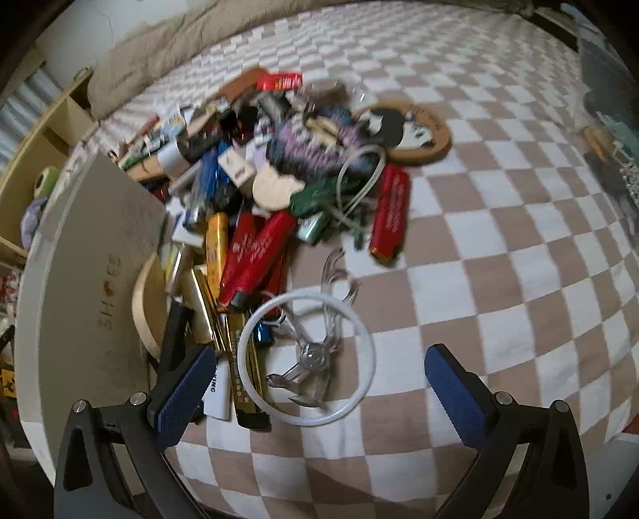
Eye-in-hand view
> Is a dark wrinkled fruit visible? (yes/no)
No.
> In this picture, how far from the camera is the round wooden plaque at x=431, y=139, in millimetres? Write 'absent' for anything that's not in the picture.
174 mm.
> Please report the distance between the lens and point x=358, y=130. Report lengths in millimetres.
Close to 177 mm.
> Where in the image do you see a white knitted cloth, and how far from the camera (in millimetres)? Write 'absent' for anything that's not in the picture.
absent
